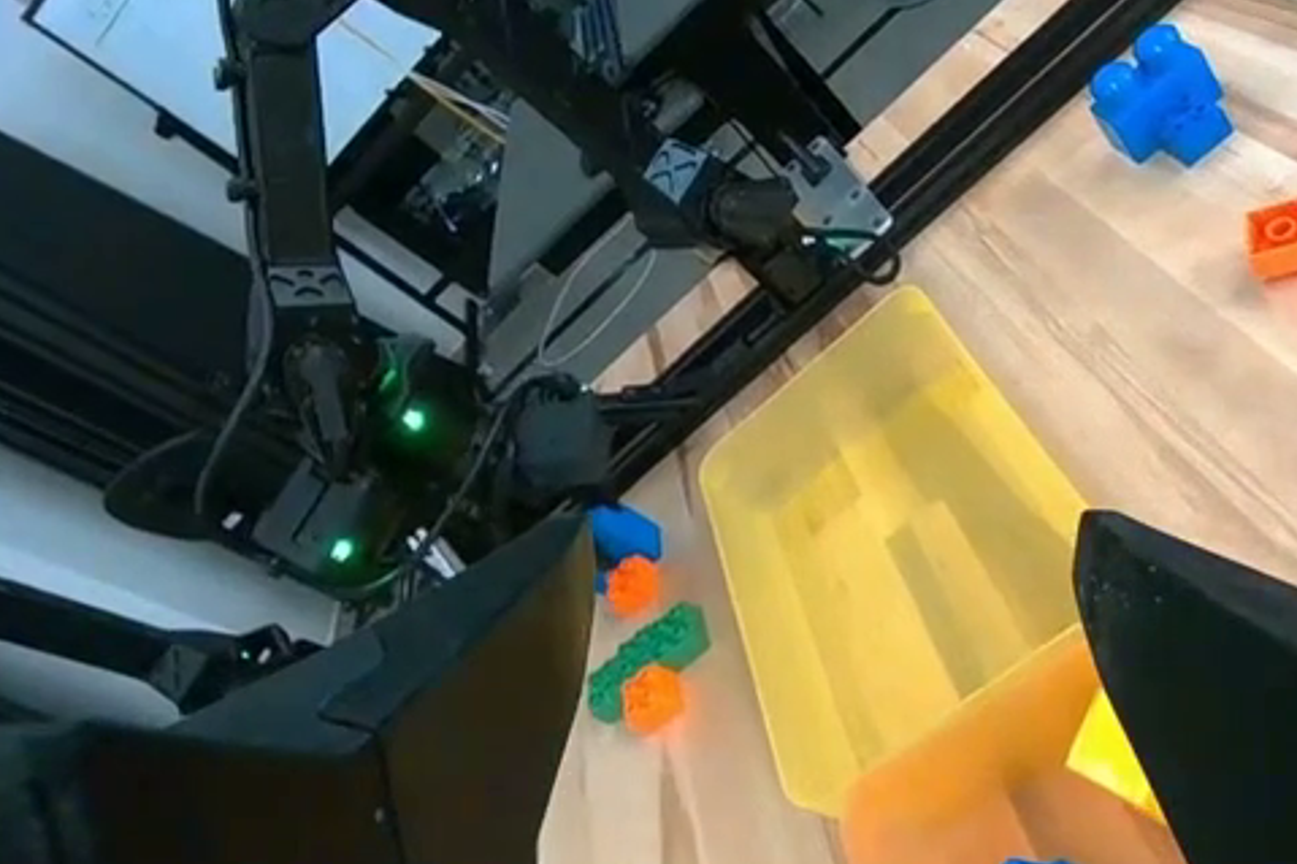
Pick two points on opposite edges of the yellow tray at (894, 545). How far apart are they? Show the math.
Actual span ≈ 19.9 cm
Edges: (746, 646), (1029, 432)
Apparent span = √((1029 - 746)² + (646 - 432)²) = 355 px
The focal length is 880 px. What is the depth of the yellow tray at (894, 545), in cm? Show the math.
Distance = focal length × actual span / apparent span = 880 × 19.9 / 355 = 49.3 cm
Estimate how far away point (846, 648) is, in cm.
50.4
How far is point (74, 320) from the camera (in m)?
2.252
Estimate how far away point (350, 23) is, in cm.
282.9
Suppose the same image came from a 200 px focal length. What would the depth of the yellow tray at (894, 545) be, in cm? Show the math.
Distance = focal length × actual span / apparent span = 200 × 19.9 / 355 = 11.2 cm
